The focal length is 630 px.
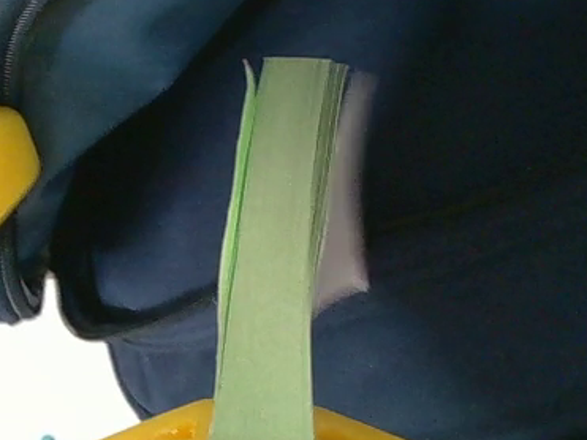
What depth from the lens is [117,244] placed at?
0.619ft

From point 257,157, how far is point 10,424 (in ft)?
1.928

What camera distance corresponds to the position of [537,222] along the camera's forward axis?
0.368 ft

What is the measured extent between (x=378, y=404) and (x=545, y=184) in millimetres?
60

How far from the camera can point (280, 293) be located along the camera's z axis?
0.238ft

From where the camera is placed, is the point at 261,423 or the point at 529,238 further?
the point at 529,238

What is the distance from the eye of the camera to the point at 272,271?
7.4cm

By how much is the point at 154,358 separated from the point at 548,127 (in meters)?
0.142

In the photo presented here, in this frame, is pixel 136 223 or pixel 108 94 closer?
pixel 108 94

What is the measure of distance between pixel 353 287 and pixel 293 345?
0.067 m

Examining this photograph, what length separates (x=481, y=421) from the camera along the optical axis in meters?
0.126

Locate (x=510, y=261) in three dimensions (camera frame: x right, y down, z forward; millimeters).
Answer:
(39, 8, 117)

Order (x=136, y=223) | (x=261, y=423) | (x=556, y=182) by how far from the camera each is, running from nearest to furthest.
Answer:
(x=261, y=423) → (x=556, y=182) → (x=136, y=223)

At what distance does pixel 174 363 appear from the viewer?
0.195m

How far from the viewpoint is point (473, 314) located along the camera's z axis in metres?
0.122

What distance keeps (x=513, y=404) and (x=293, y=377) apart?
0.070 m

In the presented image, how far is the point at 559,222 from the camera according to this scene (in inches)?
4.35

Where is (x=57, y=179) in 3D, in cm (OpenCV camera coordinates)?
(-6.2, -1.1, 16.0)

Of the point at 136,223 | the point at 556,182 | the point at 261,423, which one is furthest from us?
the point at 136,223

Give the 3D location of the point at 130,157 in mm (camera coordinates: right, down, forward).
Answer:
(-46, -18, 174)

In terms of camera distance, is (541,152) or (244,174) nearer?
(244,174)

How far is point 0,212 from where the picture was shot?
0.117 meters

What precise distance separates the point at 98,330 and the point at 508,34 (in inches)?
5.97
